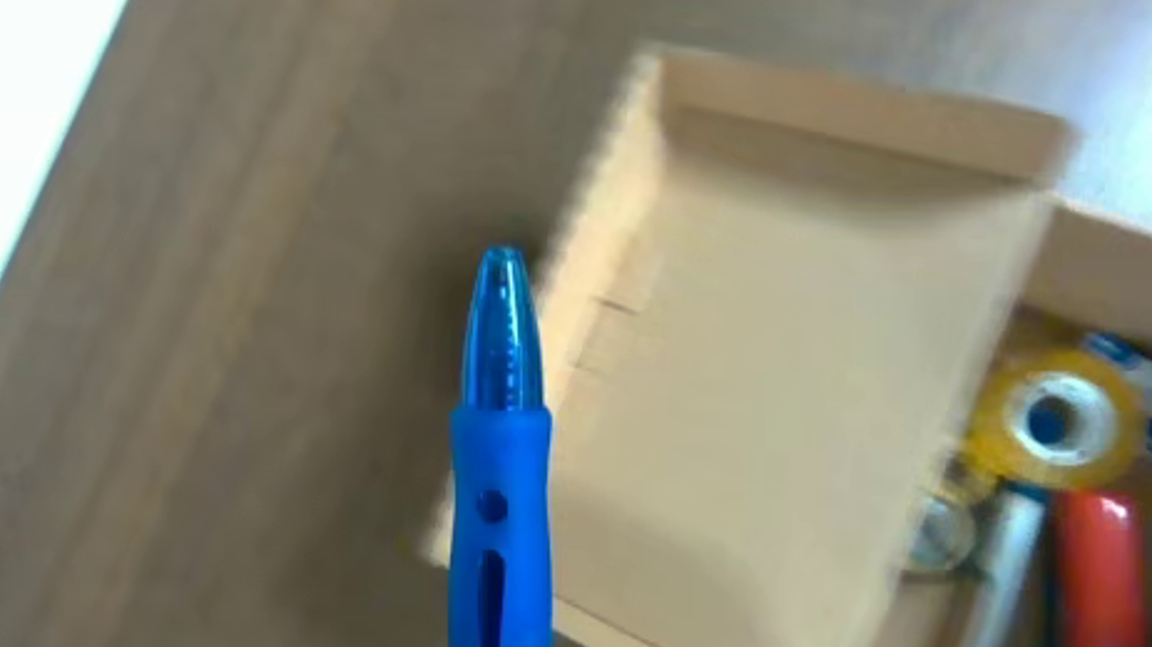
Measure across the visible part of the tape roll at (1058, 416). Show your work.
Physical span ≈ 5.3 cm
Edge pixels: (1056, 354), (1056, 488)
Span in pixels = 488 - 354 = 134 px
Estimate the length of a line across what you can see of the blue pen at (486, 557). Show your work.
Physical span ≈ 1.0 cm
Edge pixels: (451, 557), (548, 557)
Span in pixels = 548 - 451 = 97 px
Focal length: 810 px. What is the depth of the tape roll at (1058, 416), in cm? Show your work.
Distance = focal length · physical span / span in pixels = 810 · 5.3 / 134 = 32.0 cm
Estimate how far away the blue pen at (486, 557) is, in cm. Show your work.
Distance = focal length · physical span / span in pixels = 810 · 1.0 / 97 = 8.4 cm
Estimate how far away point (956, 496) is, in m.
0.34
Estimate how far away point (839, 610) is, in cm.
26.3
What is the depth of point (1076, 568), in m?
0.31
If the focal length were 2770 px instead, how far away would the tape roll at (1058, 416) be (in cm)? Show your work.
Distance = focal length · physical span / span in pixels = 2770 · 5.3 / 134 = 109.6 cm
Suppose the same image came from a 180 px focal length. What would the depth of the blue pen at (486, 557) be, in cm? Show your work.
Distance = focal length · physical span / span in pixels = 180 · 1.0 / 97 = 1.9 cm
